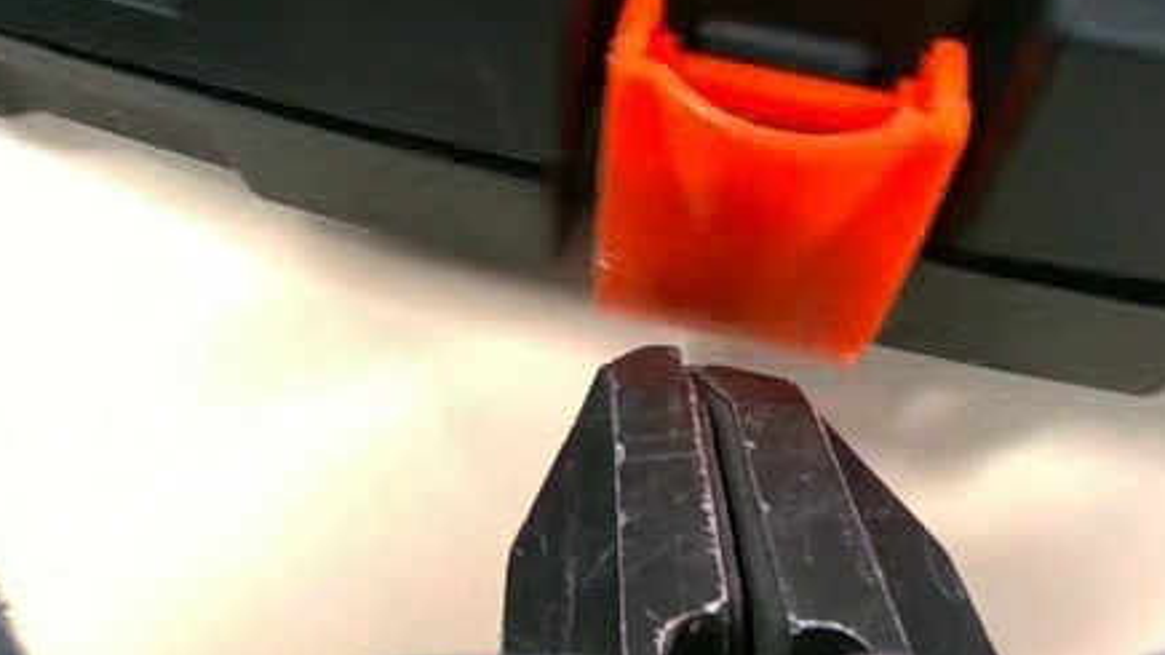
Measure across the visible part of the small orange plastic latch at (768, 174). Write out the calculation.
Physical span ≈ 2.7 cm
Endpoints: (602, 143), (938, 207)
Span in pixels = √((938 - 602)² + (207 - 143)²) = 342 px
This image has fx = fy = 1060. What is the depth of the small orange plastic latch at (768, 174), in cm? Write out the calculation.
Distance from the camera = focal length × physical span / span in pixels = 1060 × 2.7 / 342 = 8.4 cm
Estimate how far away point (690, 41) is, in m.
0.09
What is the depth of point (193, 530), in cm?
11.9
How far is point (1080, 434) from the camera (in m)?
0.13
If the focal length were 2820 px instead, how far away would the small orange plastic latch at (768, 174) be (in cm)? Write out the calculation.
Distance from the camera = focal length × physical span / span in pixels = 2820 × 2.7 / 342 = 22.3 cm
